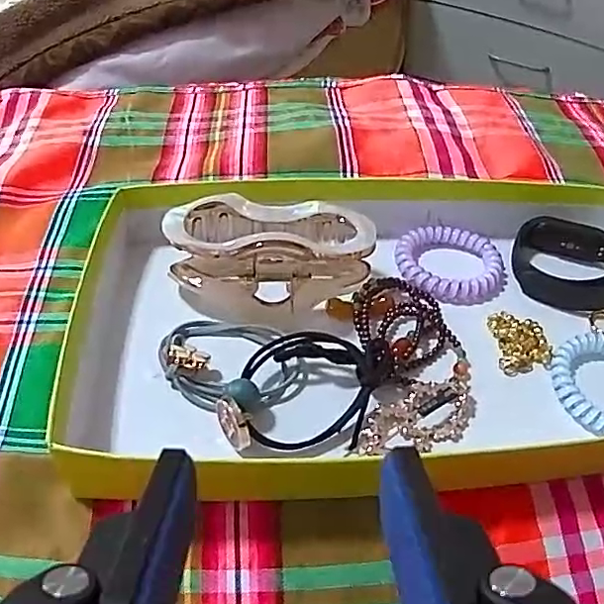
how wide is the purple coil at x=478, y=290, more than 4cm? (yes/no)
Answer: yes
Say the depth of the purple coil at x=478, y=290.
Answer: 27.0cm
